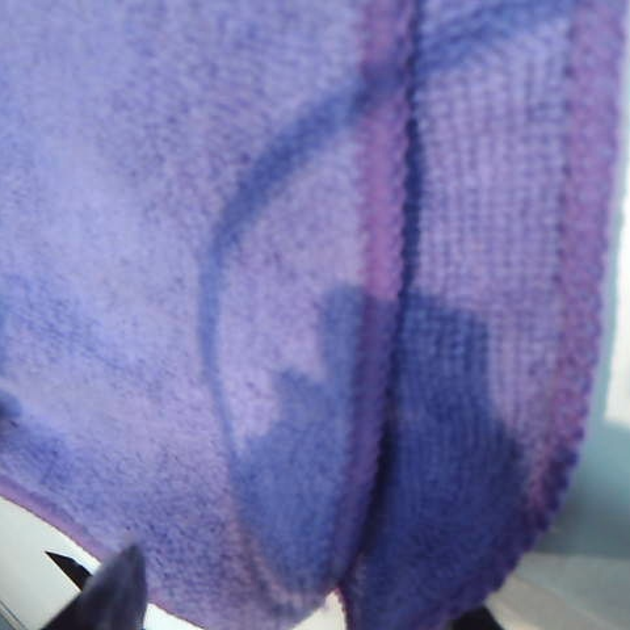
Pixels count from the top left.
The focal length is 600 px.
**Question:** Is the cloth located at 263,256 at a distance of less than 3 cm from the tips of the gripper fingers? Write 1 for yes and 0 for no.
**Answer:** 0

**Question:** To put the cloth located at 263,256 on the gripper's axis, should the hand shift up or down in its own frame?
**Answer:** up

